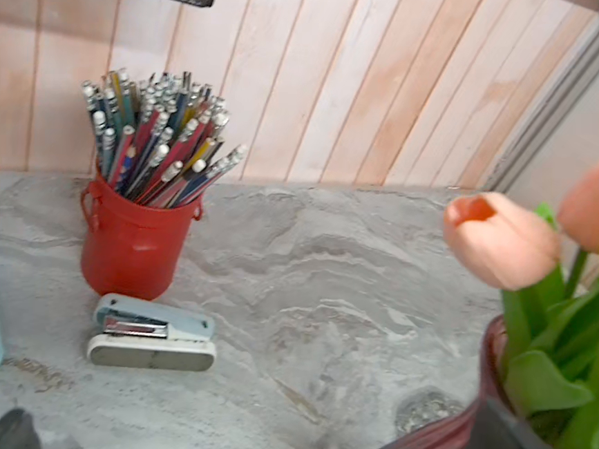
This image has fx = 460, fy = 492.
Edge to edge, the pink tulip seen at <503, 242> spans three centimetres.
Out of the pink tulip seen at <503, 242> and the red pencil cup, closest to the camera is the pink tulip.
